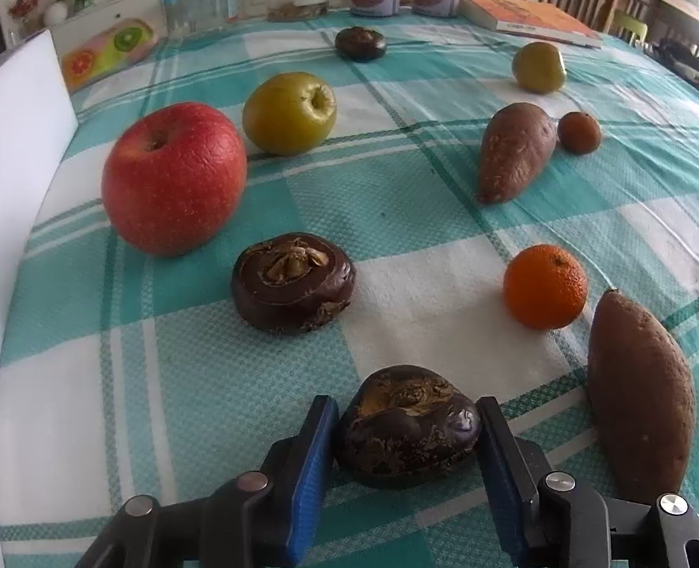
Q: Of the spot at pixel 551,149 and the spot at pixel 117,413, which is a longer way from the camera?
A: spot at pixel 551,149
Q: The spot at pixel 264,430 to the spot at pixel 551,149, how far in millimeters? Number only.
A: 198
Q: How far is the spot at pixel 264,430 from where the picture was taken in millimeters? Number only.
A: 123
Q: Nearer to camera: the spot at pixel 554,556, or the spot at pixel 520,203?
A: spot at pixel 554,556
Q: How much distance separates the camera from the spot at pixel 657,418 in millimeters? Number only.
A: 88
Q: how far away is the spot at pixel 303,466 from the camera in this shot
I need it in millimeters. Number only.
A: 82
